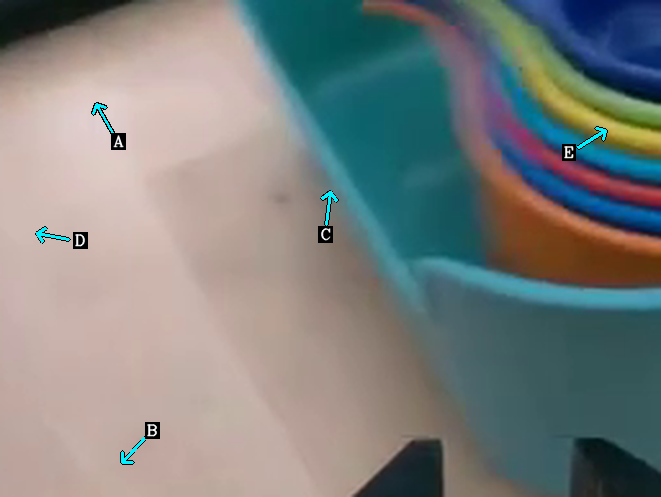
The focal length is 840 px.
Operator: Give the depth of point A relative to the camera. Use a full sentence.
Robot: The image puts point A at a depth of 11.0 inches.
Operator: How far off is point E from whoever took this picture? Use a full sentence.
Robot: From the look of it, point E is 5.3 inches from the camera.
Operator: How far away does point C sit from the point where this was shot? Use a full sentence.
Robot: From the viewpoint of this photo, point C is 9.0 inches away.
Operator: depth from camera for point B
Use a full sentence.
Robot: In this image, the depth of point B is roughly 7.0 inches.
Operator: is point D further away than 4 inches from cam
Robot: yes
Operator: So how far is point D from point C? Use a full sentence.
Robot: A string stretched from point D to point C would measure 3.2 inches.
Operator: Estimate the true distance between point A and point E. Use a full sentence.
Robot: The segment joining point A and point E has a length of 7.4 inches.
